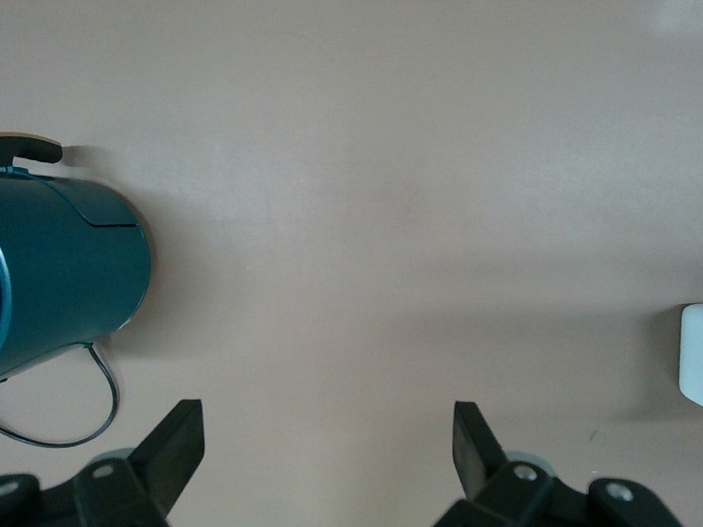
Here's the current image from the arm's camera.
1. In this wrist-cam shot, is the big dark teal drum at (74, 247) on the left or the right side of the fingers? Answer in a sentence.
With respect to the fingers, the big dark teal drum at (74, 247) is located on the left.
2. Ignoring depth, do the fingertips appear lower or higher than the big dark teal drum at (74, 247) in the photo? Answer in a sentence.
In the photo, the fingertips appear lower than the big dark teal drum at (74, 247).
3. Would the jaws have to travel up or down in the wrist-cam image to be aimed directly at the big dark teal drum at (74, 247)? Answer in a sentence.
Going by the hand-eye camera, the hand must shift toward the big dark teal drum at (74, 247) up.
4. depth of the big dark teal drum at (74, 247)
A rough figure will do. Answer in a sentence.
The z-distance from the camera to the big dark teal drum at (74, 247) is 45cm.
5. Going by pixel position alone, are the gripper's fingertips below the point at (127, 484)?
No.
